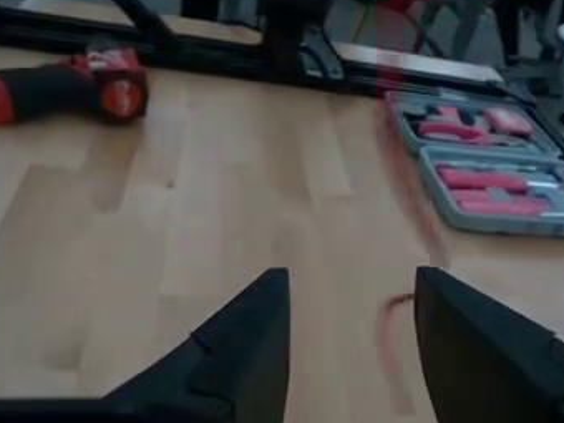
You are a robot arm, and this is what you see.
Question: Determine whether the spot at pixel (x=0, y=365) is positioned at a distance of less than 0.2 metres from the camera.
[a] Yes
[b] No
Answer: b

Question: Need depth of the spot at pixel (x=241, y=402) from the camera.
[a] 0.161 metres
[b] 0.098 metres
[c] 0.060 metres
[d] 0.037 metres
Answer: c

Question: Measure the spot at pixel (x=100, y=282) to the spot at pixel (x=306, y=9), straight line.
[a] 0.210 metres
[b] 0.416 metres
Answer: b

